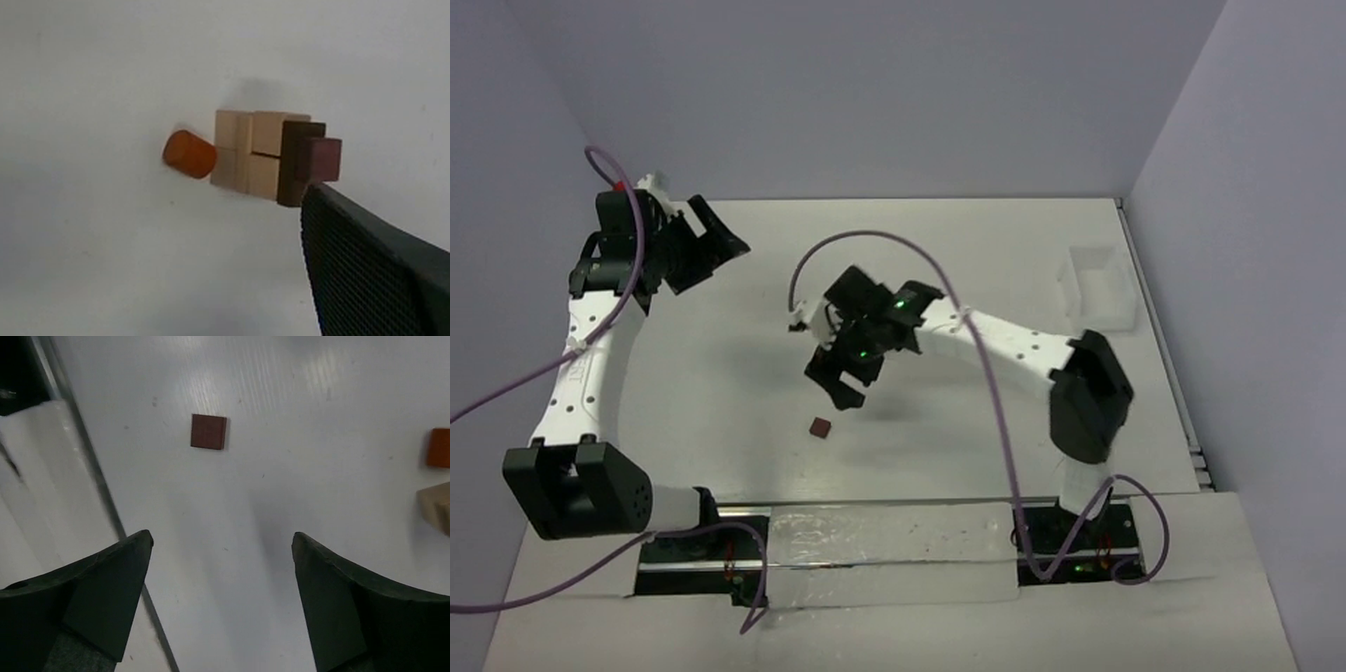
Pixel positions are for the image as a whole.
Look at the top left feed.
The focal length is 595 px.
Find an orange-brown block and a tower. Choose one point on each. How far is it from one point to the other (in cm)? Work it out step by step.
Orange-brown block: at (188, 153), depth ≈ 43.5 cm
Tower: at (259, 153), depth ≈ 43.7 cm
Gap in the image plane ≈ 5.3 cm
Depth gap = 43.7 − 43.5 = 0.2 cm
Total distance = √(gap in the image plane² + depth gap²) = √(5.3² + 0.2²) = 5.3 cm
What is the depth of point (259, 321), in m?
0.522
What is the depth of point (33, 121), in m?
0.395
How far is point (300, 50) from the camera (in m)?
0.527
